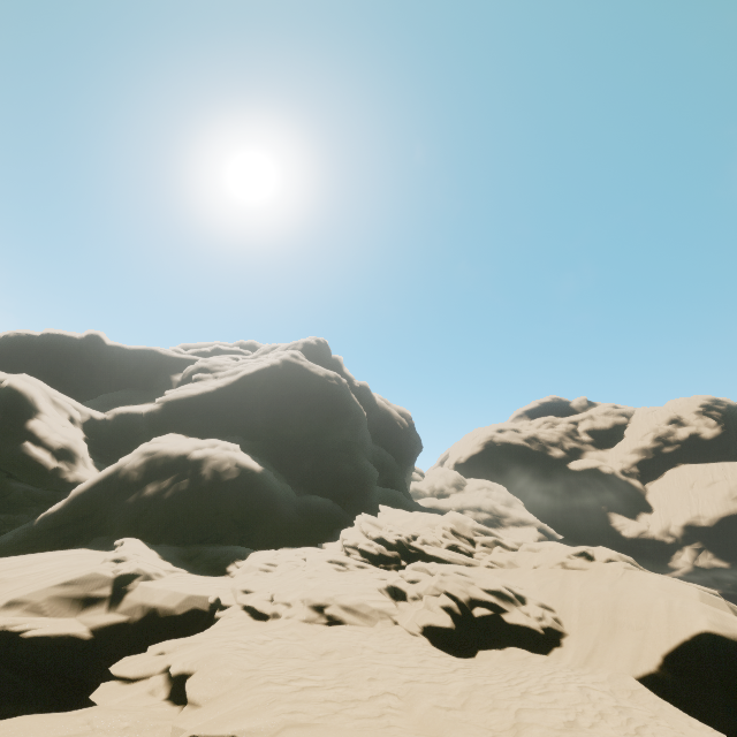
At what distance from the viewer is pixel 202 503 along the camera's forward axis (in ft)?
73.5

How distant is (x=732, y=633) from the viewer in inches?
328

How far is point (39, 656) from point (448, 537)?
16.6 metres

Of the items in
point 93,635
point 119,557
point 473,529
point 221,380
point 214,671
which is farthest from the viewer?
point 221,380

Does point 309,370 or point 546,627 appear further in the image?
point 309,370

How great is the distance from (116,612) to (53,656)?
1.94m

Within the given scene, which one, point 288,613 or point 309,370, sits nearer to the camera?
point 288,613

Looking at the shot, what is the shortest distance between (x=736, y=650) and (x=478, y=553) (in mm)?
10956

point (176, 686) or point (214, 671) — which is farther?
point (176, 686)

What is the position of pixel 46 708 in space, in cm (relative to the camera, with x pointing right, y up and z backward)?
(-1052, -1112, -1205)

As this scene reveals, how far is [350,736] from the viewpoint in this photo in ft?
14.2

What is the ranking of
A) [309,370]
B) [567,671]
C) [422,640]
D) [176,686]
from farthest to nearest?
[309,370] → [422,640] → [567,671] → [176,686]

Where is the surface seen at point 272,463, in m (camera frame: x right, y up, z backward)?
(-8.90, -8.80, -34.12)

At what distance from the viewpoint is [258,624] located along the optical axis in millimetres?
11906

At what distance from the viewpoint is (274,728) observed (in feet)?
15.0

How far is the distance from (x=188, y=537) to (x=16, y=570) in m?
7.39

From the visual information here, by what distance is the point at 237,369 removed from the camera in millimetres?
42094

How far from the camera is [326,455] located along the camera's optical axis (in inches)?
1563

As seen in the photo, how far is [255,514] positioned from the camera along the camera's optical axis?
25.3m

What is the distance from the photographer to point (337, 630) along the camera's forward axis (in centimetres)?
1053

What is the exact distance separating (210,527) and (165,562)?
181 inches

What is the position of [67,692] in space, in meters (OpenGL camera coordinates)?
(-9.95, -10.71, -12.17)

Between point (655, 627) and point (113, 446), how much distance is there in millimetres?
35966
